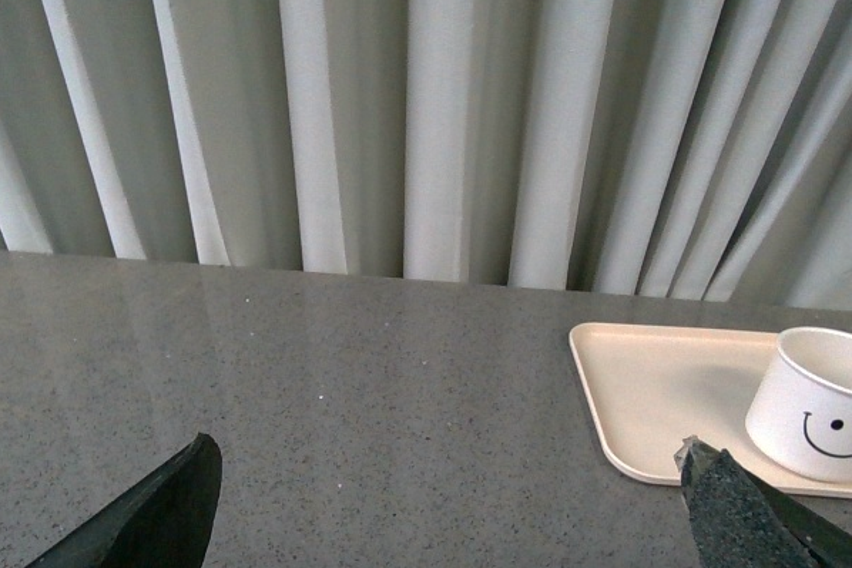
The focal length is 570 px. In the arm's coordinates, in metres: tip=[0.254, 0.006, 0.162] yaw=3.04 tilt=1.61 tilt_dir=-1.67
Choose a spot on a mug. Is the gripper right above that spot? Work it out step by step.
Mug: at (799, 414)
Spot straight below the gripper: below the picture
Offset right in the picture: about 0.285 m
Offset up in the picture: about 0.249 m
Picture right, in the arm's axes = (cos(yaw), sin(yaw)) = (cos(3.04), sin(3.04)) = (-0.995, 0.101)
Picture up, in the arm's axes = (-sin(yaw), cos(yaw)) = (-0.101, -0.995)
Move = offset right * picture right + offset up * picture up = 0.285 * (-0.995, 0.101) + 0.249 * (-0.101, -0.995) = (-0.309, -0.219) m
Goal = tip + move = (0.254, 0.006) + (-0.309, -0.219) = (-0.055, -0.213) m
Distance to move = sqrt((-0.309)^2 + (-0.219)^2) = 0.379 m
Lined up (within 0.02 m)? 0.379 >= 0.02, so no
